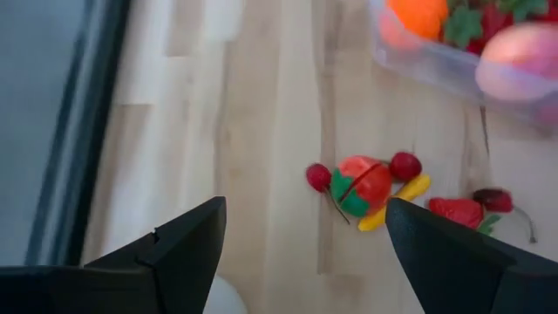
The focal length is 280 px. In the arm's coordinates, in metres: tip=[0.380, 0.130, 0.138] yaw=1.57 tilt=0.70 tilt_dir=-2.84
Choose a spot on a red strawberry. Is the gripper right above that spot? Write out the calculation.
Red strawberry: at (459, 209)
Spot straight below the gripper: (333, 230)
Gap right in the picture: about 0.088 m
Gap up in the picture: about 0.010 m
Picture right, in the arm's axes = (cos(yaw), sin(yaw)) = (cos(1.57), sin(1.57)) = (0.001, 1.000)
Picture up, in the arm's axes = (-sin(yaw), cos(yaw)) = (-1.000, 0.001)
Move = gap right * picture right + gap up * picture up = 0.088 * (0.001, 1.000) + 0.010 * (-1.000, 0.001) = (-0.010, 0.088) m
Goal = tip + move = (0.380, 0.130) + (-0.010, 0.088) = (0.370, 0.218) m
Length of the move = sqrt((-0.010)^2 + 0.088^2) = 0.089 m
Lined up (within 0.02 m)? 0.089 >= 0.02, so no
